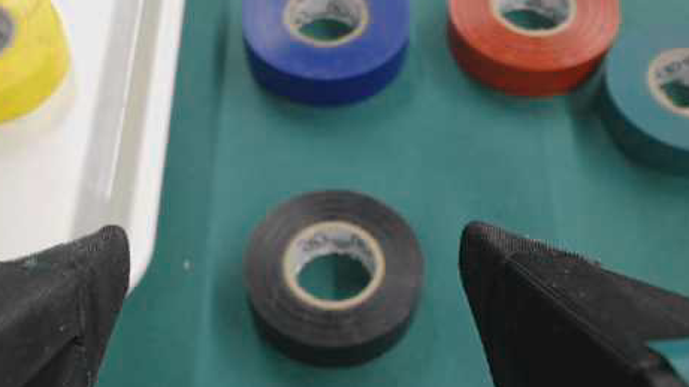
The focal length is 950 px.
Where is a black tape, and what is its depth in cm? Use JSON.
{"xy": [314, 330], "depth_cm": 33.6}
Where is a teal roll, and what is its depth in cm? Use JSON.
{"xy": [683, 102], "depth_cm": 40.9}
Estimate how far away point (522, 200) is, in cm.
38.5
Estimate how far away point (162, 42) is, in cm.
38.4
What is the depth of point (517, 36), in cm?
40.9
